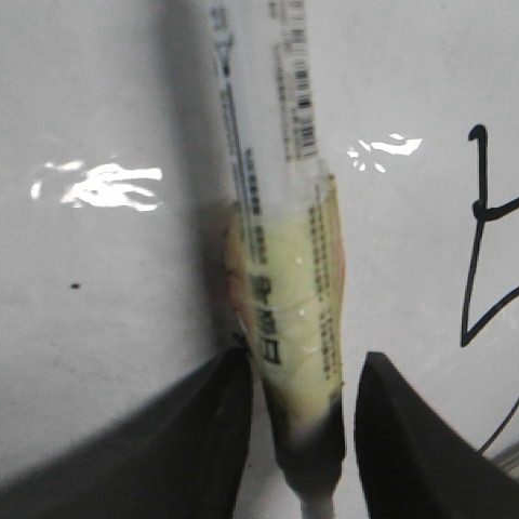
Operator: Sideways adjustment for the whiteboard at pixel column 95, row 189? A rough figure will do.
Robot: Left by 4 centimeters
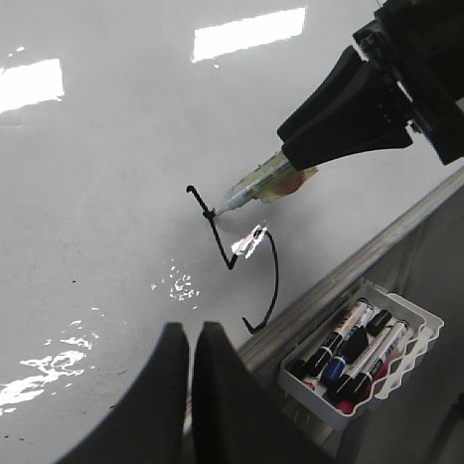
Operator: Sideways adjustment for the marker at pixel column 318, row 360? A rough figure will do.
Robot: Right by 14 centimeters
